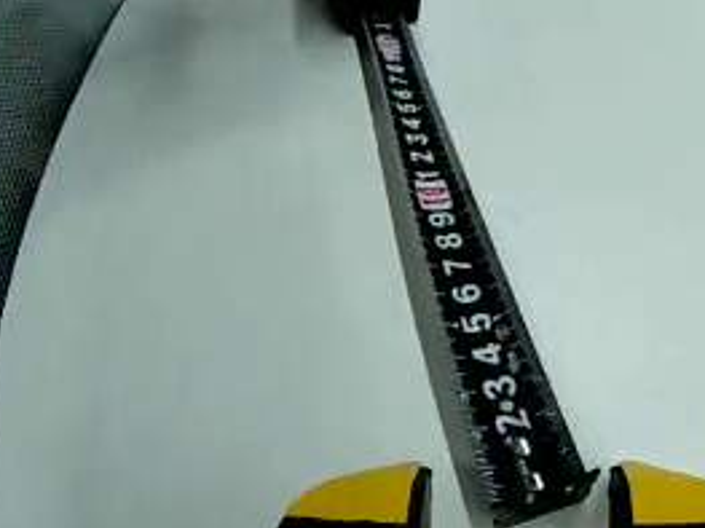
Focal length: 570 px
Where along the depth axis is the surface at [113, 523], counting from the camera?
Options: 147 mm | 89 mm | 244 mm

147 mm

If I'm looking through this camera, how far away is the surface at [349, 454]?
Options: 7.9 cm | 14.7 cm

14.7 cm

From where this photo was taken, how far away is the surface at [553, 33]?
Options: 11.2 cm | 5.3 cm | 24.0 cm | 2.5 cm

24.0 cm

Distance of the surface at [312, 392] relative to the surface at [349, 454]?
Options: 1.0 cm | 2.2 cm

2.2 cm

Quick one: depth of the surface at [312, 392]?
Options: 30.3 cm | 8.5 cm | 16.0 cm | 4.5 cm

16.0 cm

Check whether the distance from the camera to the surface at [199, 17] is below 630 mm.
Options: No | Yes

Yes

